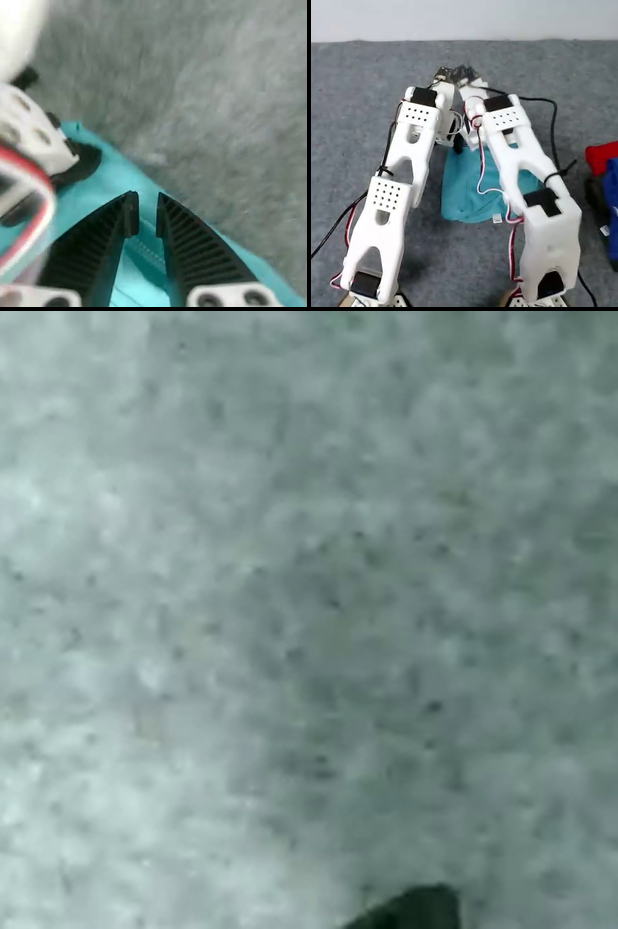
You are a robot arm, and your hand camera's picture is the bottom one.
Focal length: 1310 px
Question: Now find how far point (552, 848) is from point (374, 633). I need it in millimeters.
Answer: ~26 mm.

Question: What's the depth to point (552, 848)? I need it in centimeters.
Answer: ~11.8 cm.

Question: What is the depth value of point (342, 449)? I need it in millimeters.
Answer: ~112 mm.

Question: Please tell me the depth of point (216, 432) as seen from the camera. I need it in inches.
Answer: ~4.5 in.

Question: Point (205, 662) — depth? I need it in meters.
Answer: ~0.119 m.

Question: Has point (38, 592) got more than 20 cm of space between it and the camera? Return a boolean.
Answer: False

